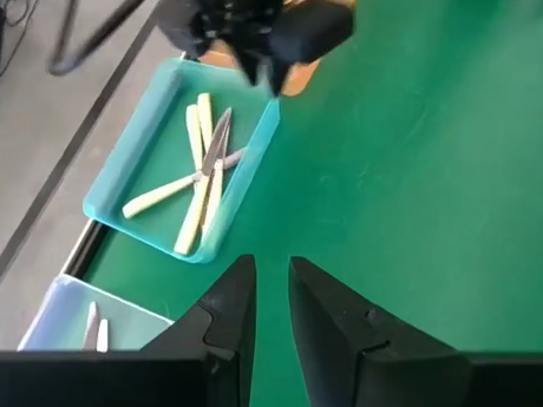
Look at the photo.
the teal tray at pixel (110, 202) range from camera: 52.1 centimeters.
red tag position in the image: No red tag in this image.
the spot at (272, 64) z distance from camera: 34.6 centimeters.
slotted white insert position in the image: No slotted white insert in this image.
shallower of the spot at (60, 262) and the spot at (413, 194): The spot at (413, 194).
